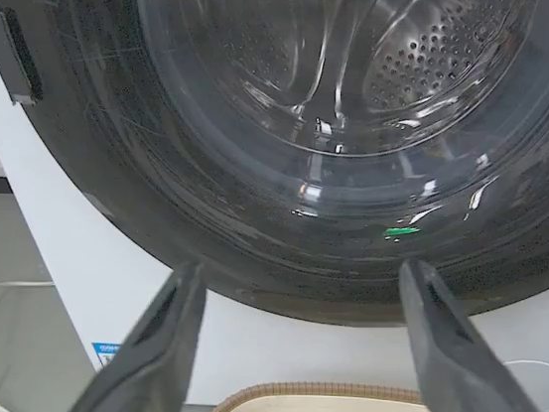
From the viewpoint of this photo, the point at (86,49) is 347 mm away.
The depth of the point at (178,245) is 404 mm.
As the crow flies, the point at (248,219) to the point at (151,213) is 77 mm.
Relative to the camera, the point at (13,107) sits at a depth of 394 mm.
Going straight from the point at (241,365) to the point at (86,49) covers 354 mm.
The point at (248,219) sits 397 mm from the camera.
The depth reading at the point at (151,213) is 394 mm.
